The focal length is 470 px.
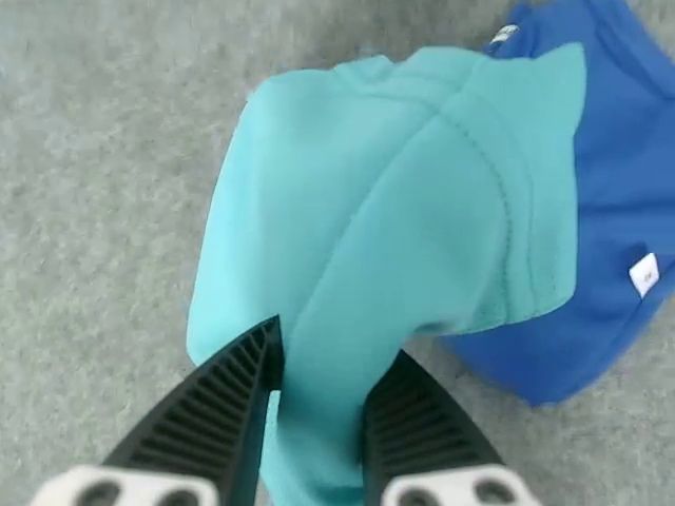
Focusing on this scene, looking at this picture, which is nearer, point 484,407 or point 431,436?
point 431,436

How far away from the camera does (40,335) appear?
33.0 centimetres

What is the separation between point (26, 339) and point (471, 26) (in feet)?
1.162

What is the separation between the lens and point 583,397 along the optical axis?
26.0cm

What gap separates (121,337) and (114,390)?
0.117 feet

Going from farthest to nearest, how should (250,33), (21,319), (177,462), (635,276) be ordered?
1. (21,319)
2. (250,33)
3. (635,276)
4. (177,462)

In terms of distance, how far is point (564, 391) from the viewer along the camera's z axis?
0.795 ft

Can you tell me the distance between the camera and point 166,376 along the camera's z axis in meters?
0.310

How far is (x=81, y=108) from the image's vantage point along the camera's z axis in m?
0.319

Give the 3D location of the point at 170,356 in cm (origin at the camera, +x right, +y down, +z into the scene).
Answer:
(-11.4, 6.7, 30.9)

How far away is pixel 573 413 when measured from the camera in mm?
261

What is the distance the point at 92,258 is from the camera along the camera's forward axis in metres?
0.320

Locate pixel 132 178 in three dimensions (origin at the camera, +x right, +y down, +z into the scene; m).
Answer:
(-0.140, -0.049, 0.312)

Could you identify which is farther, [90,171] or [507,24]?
[90,171]

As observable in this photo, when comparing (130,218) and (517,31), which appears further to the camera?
(130,218)

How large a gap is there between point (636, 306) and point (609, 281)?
18mm

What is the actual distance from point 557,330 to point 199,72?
258 mm

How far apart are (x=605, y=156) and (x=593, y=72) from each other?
4.4cm

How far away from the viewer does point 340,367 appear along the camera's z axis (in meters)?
0.113

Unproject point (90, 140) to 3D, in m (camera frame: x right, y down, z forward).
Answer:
(-0.171, -0.075, 0.318)

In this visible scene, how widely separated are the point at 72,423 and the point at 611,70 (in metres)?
0.393

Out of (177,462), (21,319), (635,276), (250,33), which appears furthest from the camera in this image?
(21,319)

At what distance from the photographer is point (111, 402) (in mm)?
318
